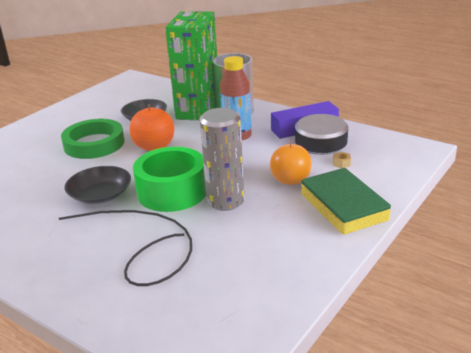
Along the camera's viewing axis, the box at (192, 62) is 1.018 m out.
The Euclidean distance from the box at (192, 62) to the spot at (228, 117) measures 0.287 m.
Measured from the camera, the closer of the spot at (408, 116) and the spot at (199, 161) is the spot at (199, 161).
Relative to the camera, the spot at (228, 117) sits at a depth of 0.764 m.
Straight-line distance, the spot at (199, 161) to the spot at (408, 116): 1.970 m.
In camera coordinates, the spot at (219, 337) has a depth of 0.619 m.
